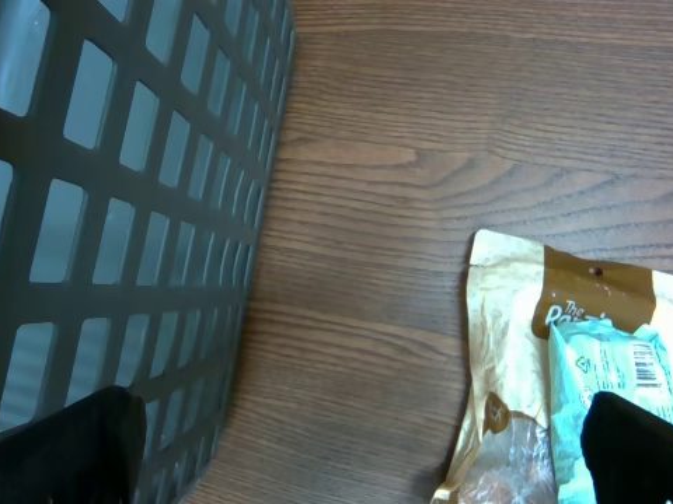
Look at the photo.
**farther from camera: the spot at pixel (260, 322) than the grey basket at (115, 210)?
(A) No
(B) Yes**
B

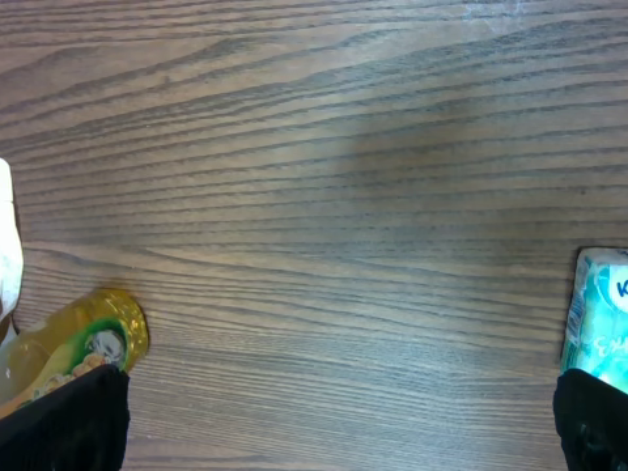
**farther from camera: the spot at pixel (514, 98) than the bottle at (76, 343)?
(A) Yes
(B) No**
B

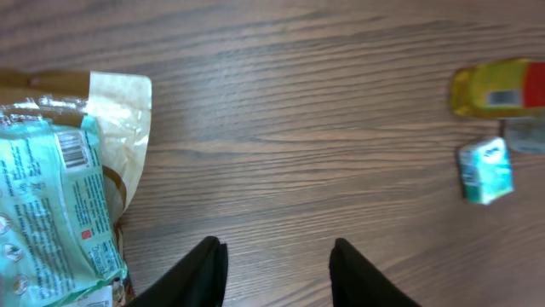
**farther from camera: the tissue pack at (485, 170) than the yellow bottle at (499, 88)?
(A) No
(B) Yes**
B

